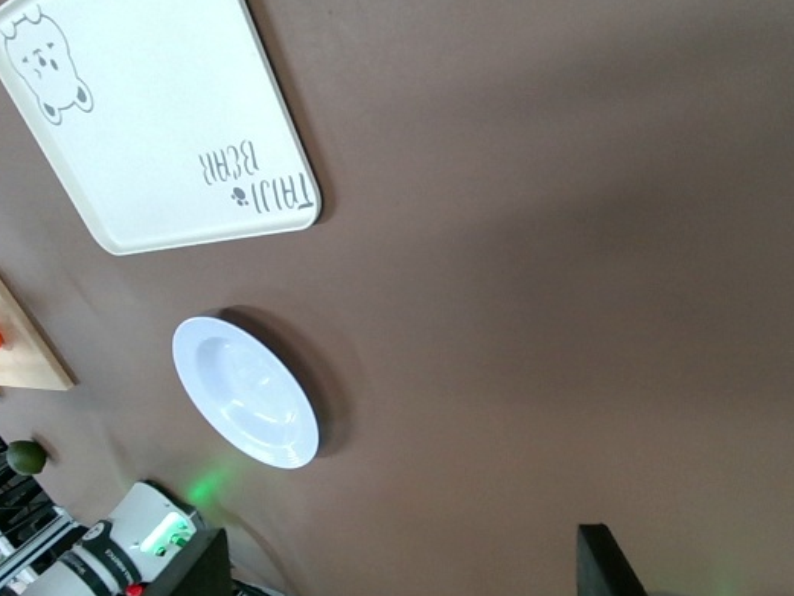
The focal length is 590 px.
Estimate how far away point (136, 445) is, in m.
1.049
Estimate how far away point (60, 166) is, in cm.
68.1
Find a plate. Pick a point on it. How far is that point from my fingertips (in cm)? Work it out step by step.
Where the fingertips would meet: pixel (405, 534), depth ≈ 16.4 cm
Plate: pixel (238, 384), depth ≈ 74.3 cm
Forward = object depth − fingertip depth = 74.3 − 16.4 = 57.9 cm
Right of the fingertips ≈ -24.8 cm
Down from the fingertips ≈ 2.3 cm
Straight-line distance = √(forward² + right² + down²) = √(57.9² + (-24.8)² + 2.3²) = 63.0 cm
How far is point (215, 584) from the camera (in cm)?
13.9
